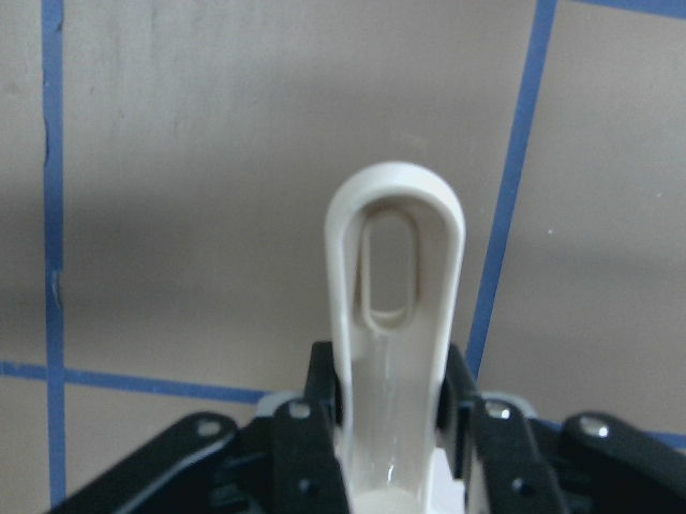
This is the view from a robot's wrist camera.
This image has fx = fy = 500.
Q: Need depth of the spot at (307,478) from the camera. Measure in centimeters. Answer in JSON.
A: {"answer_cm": 8.3}
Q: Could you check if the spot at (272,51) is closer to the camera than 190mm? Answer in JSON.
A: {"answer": false}
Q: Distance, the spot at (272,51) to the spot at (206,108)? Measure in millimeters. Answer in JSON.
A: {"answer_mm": 45}
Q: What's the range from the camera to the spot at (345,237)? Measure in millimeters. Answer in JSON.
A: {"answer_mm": 122}
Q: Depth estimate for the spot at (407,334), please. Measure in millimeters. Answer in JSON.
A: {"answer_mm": 145}
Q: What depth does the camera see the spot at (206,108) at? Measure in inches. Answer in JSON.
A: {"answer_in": 10.1}
